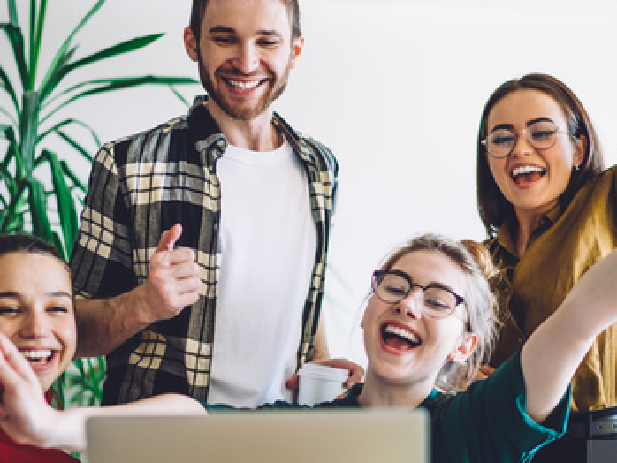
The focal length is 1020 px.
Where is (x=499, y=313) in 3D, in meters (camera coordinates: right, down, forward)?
(0.34, 0.15, 1.82)

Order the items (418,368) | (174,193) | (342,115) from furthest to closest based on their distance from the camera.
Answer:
(342,115), (174,193), (418,368)

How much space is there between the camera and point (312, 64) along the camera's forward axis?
15.1 ft

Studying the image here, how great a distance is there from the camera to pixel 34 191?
8.22 feet

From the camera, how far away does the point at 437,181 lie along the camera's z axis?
15.0 ft

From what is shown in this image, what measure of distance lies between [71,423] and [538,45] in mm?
4167

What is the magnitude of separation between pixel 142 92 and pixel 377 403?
3.10 meters

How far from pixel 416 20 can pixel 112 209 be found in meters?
3.12

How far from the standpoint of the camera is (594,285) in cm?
121

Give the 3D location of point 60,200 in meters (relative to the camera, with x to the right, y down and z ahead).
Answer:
(-0.60, -0.08, 2.48)

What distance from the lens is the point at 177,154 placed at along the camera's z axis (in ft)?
6.43

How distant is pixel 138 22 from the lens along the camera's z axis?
450 centimetres

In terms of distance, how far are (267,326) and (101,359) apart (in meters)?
1.56

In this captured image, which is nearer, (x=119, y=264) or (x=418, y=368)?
(x=418, y=368)

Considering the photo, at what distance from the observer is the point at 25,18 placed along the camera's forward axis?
466 cm

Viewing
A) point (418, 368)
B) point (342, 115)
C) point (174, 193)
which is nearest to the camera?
point (418, 368)

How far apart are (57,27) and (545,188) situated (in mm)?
3043

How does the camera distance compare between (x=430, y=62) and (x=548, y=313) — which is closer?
(x=548, y=313)

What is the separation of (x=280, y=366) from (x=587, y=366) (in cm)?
56

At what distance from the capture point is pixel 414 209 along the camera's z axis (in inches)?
178

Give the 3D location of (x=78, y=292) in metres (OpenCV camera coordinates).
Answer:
(-0.43, 0.11, 1.91)

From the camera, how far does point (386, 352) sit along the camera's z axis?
154 cm

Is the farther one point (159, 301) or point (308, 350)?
point (308, 350)
